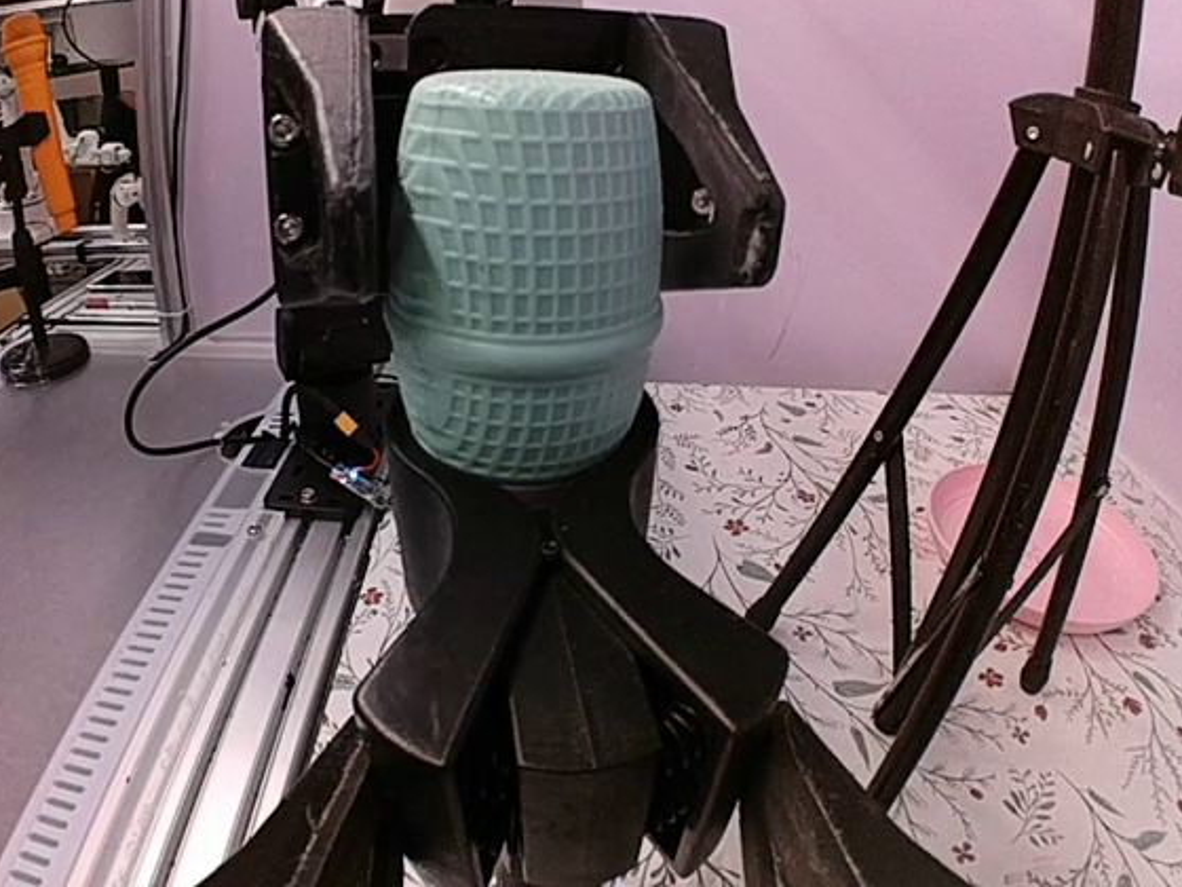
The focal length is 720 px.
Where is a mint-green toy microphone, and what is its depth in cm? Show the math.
Pixel: (524, 311)
Endpoints: (525, 72), (525, 484)
Apparent size = 484 - 72 = 412 px
True size ≈ 6.0 cm
Depth = focal length * true size / apparent size = 720 * 6.0 / 412 = 10.5 cm
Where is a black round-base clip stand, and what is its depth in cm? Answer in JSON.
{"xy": [45, 357], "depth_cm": 63.1}
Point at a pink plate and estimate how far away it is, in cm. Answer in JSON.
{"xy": [1119, 581], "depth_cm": 40.6}
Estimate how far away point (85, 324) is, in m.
0.771
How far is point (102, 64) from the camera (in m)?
0.690
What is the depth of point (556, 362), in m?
0.101
